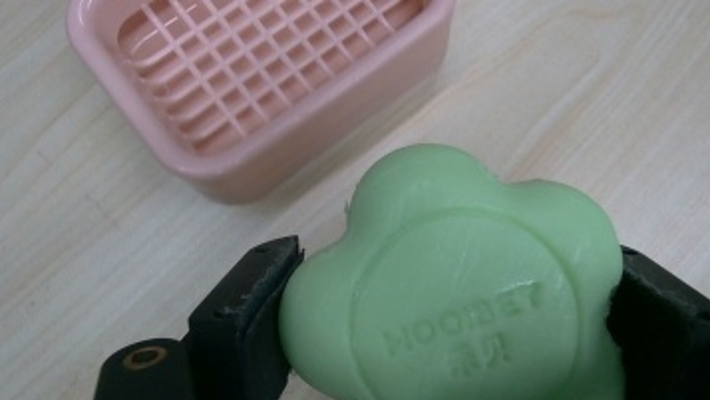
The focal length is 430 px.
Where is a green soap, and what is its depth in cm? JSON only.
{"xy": [444, 313], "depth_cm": 7.3}
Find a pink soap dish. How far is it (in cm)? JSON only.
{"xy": [241, 80], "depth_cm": 16.0}
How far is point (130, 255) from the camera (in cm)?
16.5
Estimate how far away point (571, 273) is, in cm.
7.5
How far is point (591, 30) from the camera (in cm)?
18.6
